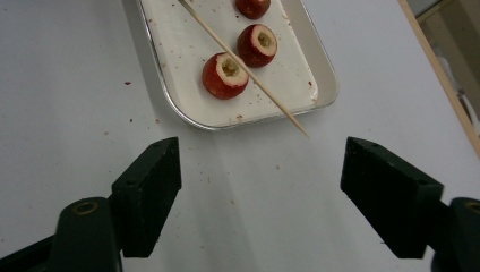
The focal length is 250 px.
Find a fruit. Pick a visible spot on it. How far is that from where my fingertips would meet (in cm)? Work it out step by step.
Where the fingertips would meet: at (259, 150), depth ≈ 11.2 cm
Fruit: at (224, 76), depth ≈ 15.8 cm
Forward = object depth - fingertip depth = 15.8 - 11.2 = 4.6 cm
Right of the fingertips ≈ -1.8 cm
Down from the fingertips ≈ -4.4 cm
Distance = √(forward² + right² + down²) = √(4.6² + (-1.8)² + (-4.4)²) = 6.6 cm
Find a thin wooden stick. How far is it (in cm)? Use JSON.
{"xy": [211, 31], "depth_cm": 17.9}
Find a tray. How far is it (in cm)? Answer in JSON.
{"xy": [299, 78], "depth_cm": 21.7}
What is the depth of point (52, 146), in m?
0.12
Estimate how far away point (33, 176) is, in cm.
11.7
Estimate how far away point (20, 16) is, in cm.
13.7
